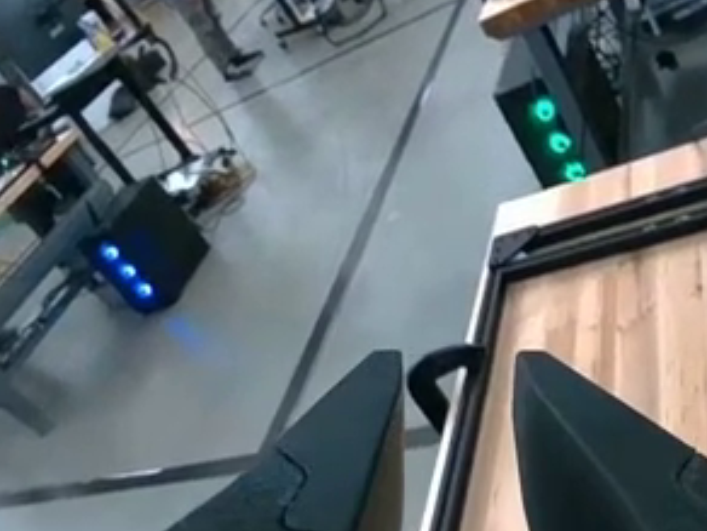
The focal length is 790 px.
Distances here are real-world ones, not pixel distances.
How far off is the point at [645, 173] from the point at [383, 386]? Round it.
0.99 m.
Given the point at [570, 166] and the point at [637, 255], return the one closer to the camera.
The point at [637, 255].
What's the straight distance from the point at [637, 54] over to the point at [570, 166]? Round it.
0.80 m.
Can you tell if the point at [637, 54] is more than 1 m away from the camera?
Yes.
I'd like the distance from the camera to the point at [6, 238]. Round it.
3.92 m.
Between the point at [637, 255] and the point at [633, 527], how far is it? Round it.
0.89 m.
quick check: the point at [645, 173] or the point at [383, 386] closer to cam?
The point at [383, 386].
